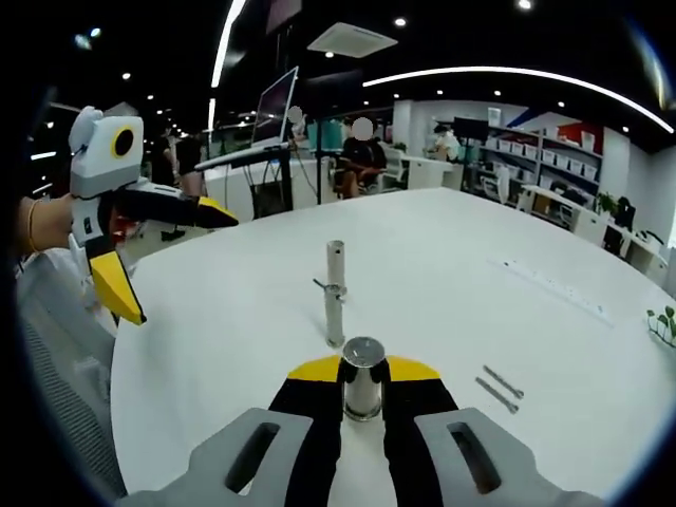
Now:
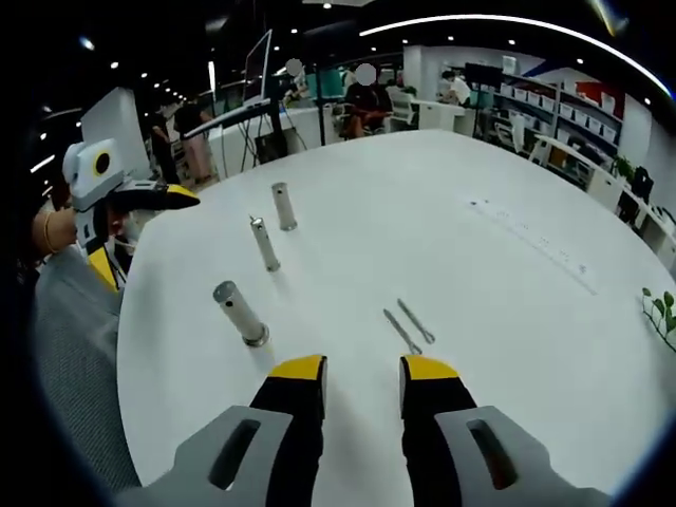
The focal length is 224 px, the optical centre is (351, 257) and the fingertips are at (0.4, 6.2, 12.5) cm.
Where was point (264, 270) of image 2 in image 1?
[323, 342]
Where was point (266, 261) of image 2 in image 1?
[330, 333]
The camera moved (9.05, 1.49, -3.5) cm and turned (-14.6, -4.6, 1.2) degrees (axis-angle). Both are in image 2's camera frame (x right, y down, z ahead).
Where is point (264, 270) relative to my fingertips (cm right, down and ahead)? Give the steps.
Same point in image 1: (323, 342)
Lens distortion: small
Without the rotation = (323, 342) rotated by (14.6, 4.6, -1.2) degrees = (343, 281)
Parallax in x = 343 - 264 = 79 px
Pixels from centre = 343 - 351 = -8 px
Depth = (focal length × move right - pixels from centre × move ahead) / parallax = (224 × 9.05 - (-8) × (-3.5)) / 79 = (2027.2 - 28) / 79 = 1999.2 / 79 = 25.3 cm
Right of the camera ≈ -10.4 cm
Down from the camera ≈ 1.5 cm
From the fingertips = (right, down, depth) - fingertips = (-10.4, 1.5, 25.3) - (0.4, 6.2, 12.5) = (-10.8, -4.7, 12.8) cm
Between the fingers? no
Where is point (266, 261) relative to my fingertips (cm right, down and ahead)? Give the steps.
Same point in image 1: (330, 333)
Lens distortion: small
Without the rotation = (330, 333) rotated by (14.6, 4.6, -1.2) degrees = (350, 273)
Parallax in x = 350 - 266 = 84 px
Pixels from centre = 350 - 351 = -1 px
Depth = (focal length × move right - pixels from centre × move ahead) / parallax = (224 × 9.05 - (-1) × (-3.5)) / 84 = (2027.2 - 3.5) / 84 = 2023.7 / 84 = 24.1 cm
Right of the camera ≈ -9.7 cm
Down from the camera ≈ 0.4 cm
From the fingertips = (right, down, depth) - fingertips = (-9.7, 0.4, 24.1) - (0.4, 6.2, 12.5) = (-10.1, -5.8, 11.6) cm
Between the fingers? no
